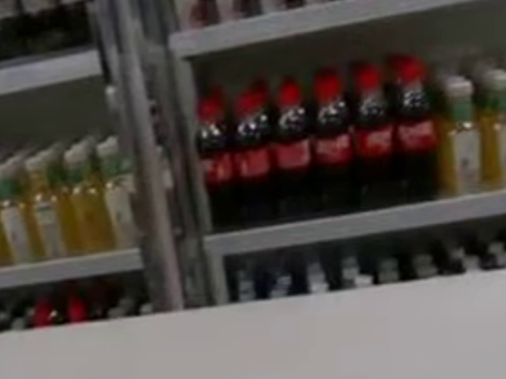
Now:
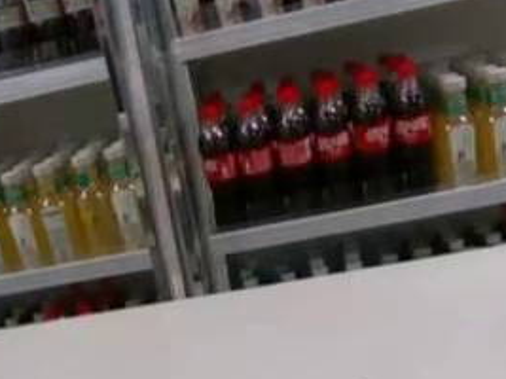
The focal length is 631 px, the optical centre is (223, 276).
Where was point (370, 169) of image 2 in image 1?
[370, 174]
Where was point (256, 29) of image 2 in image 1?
[258, 25]
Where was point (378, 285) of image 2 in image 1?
[363, 306]
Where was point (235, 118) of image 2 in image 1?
[234, 117]
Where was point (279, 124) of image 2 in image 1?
[277, 124]
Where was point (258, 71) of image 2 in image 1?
[261, 67]
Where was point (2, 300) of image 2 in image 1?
out of view
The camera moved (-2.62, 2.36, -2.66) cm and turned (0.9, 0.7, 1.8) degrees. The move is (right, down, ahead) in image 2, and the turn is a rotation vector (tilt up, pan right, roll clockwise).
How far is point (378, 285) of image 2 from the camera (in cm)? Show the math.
In image 1: (363, 306)
Lens distortion: small
Corrected for the turn = (363, 306) rotated by (-0.9, -0.7, -1.8) degrees = (356, 312)
Disparity in y = 312 − 285 = 27 px
Pixels from centre = 312 − 276 = 36 px
Depth = (focal length × move down − pixels from centre × move ahead) / disparity = (631 × 2.36 − 36 × (-2.66)) / 27 = (1489.16 − (-95.76)) / 27 = 1584.92 / 27 = 58.7 cm
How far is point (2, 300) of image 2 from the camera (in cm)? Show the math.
In image 1: out of view, so can't triangulate
Depth by eye ≈ 148.1 cm
